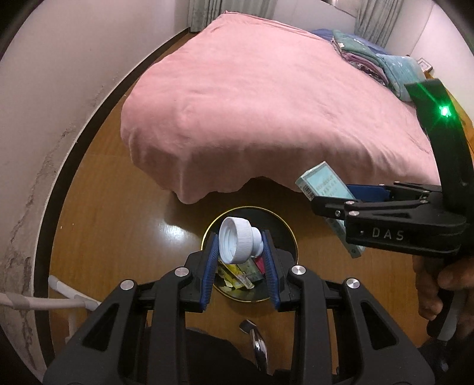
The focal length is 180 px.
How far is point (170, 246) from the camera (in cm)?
60.6
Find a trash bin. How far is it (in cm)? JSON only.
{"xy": [290, 235], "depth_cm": 44.8}
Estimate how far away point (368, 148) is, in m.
0.392
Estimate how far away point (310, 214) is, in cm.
75.8
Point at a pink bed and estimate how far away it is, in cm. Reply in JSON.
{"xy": [266, 103], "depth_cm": 39.1}
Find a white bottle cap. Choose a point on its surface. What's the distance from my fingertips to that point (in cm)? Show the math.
Where the fingertips would meet: at (237, 240), depth ≈ 13.1 cm
White bottle cap: at (238, 242), depth ≈ 10.7 cm
Ahead = object depth - fingertip depth = 10.7 - 13.1 = -2.4 cm
Right of the fingertips ≈ 0.1 cm
Down from the fingertips ≈ -0.5 cm
Straight-line distance = √(ahead² + right² + down²) = √((-2.4)² + 0.1² + (-0.5)²) = 2.5 cm
